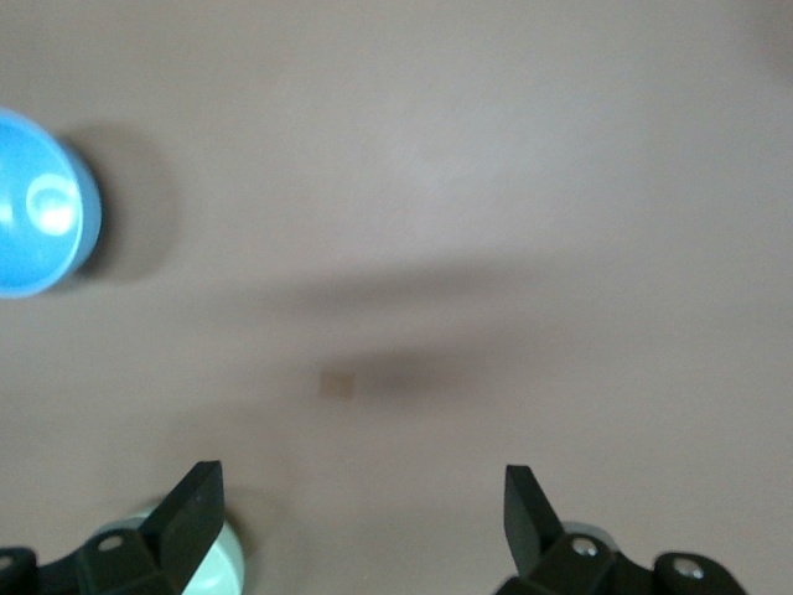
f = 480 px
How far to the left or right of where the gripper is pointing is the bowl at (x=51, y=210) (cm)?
My estimate is 28.0 centimeters to the left.

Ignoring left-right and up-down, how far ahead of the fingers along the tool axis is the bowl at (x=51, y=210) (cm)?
Something like 25.3 centimeters.

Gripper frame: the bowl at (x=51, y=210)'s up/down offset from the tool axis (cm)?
Go 10.7 centimeters up.

